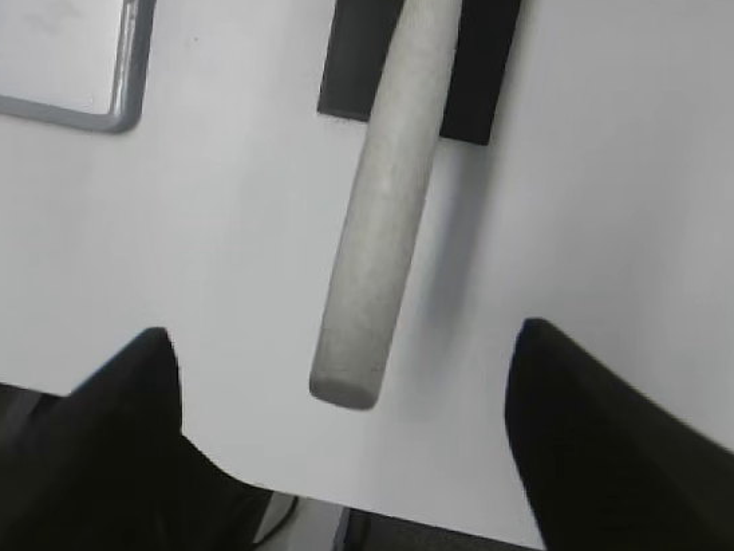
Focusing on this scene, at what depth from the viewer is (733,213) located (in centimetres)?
29.8

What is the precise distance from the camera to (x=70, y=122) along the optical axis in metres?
0.29

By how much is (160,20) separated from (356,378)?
0.681 ft

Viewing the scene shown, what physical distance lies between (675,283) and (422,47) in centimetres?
20.6

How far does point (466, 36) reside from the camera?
0.28 m

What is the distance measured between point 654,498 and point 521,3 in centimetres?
25.3

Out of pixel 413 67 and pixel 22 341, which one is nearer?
pixel 413 67

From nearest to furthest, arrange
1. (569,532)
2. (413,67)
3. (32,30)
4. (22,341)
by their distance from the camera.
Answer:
1. (569,532)
2. (413,67)
3. (32,30)
4. (22,341)

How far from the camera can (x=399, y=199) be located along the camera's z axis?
0.518 ft

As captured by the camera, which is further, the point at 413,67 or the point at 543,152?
the point at 543,152

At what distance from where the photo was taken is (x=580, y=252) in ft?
1.00

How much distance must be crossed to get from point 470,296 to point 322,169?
0.09m

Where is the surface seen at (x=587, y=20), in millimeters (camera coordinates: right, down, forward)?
(95, -110, 283)

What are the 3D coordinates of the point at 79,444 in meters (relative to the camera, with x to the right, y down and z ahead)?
(-0.035, 0.020, 0.080)

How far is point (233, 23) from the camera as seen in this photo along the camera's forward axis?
0.29 metres

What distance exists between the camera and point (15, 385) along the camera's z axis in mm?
328

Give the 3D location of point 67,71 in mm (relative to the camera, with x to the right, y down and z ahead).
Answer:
(-134, -91, 288)

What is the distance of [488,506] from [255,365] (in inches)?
5.28

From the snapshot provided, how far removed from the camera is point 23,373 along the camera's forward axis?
32.7 centimetres

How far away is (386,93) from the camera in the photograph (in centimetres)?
15.8

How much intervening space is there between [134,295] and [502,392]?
0.599 ft

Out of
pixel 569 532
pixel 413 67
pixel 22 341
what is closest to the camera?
pixel 569 532

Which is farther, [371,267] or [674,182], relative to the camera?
[674,182]
